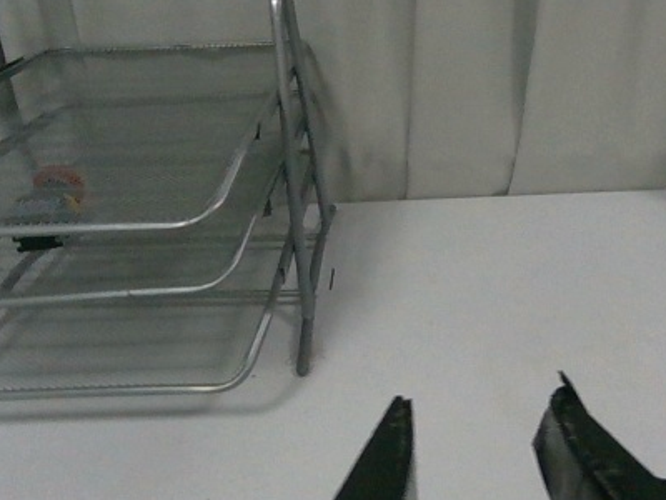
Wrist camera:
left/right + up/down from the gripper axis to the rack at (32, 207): left 253 mm / down 122 mm
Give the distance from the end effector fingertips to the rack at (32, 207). 427 mm
